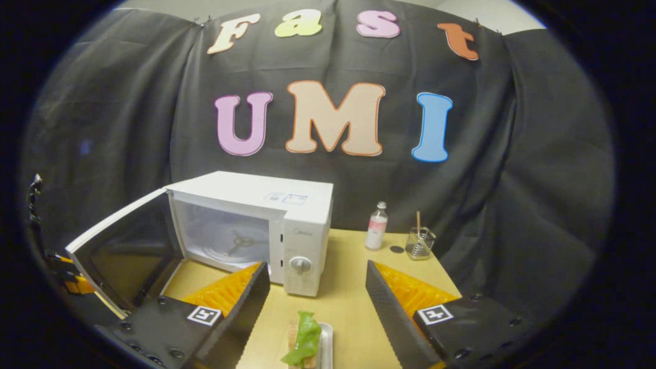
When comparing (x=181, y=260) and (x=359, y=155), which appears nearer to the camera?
(x=181, y=260)

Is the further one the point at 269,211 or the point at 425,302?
the point at 269,211

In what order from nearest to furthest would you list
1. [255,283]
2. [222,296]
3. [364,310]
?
[222,296]
[255,283]
[364,310]

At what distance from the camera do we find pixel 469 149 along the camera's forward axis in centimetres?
64.9

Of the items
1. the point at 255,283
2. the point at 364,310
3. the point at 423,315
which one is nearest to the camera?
the point at 423,315

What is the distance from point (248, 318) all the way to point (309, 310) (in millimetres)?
396

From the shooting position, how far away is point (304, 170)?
76.8 centimetres

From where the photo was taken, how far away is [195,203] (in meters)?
0.39

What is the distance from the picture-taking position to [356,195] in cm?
76.9

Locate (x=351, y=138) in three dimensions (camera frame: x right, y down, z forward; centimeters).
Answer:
(8.7, -19.2, 71.4)

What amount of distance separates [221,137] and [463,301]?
94.6 centimetres

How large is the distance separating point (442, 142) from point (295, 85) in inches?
24.76

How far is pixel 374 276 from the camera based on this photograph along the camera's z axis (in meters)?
0.12

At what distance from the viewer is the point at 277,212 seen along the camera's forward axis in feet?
1.28

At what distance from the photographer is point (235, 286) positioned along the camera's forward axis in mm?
99

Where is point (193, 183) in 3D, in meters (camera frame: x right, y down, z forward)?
(-0.393, -0.003, 0.487)

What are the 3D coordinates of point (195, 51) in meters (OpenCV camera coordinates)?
(-0.734, -0.853, 0.666)

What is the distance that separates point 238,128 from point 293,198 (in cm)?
52.3

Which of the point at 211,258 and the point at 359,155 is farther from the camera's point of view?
the point at 359,155

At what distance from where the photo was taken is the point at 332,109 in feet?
2.27

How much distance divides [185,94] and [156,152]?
376mm

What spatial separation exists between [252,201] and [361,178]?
454 millimetres

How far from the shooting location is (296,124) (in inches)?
28.58
